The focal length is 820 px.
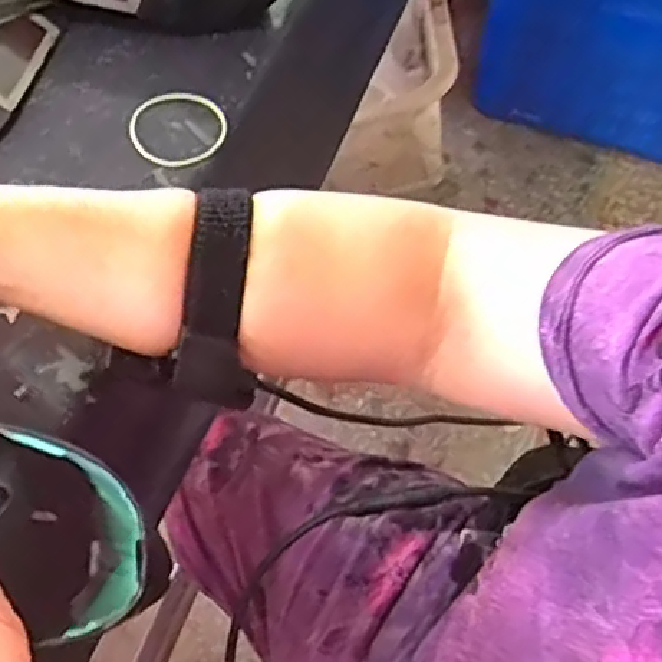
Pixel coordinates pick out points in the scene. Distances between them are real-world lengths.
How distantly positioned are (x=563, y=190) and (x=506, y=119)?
15.9 cm

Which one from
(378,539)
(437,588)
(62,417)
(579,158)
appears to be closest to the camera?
(62,417)

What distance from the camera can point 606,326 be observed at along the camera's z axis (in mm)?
252

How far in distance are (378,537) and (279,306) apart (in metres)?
0.236

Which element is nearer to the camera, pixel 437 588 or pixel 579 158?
pixel 437 588

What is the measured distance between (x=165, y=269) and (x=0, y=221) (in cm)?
6.0

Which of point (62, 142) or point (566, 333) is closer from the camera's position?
point (566, 333)

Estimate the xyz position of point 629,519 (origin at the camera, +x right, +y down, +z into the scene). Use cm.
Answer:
(8.6, 5.4, 24.2)

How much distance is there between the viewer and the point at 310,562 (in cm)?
50.8

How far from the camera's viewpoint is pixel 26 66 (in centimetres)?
43.4

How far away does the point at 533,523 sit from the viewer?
0.287m

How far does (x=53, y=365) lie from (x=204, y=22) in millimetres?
218

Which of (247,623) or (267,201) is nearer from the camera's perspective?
(267,201)

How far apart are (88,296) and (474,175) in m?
1.072

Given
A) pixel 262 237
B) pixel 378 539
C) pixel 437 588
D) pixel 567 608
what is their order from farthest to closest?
pixel 378 539, pixel 437 588, pixel 262 237, pixel 567 608

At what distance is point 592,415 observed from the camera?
0.891 feet

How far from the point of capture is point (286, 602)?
508 millimetres

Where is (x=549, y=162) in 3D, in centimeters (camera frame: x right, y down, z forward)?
(34.7, -27.0, 131.8)

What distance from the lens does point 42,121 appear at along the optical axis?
428mm

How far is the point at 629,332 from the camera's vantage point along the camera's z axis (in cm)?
24.3

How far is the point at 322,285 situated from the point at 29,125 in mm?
225

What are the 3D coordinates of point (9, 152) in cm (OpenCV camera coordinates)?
(-16.9, -9.4, 41.7)

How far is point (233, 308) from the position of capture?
0.298m
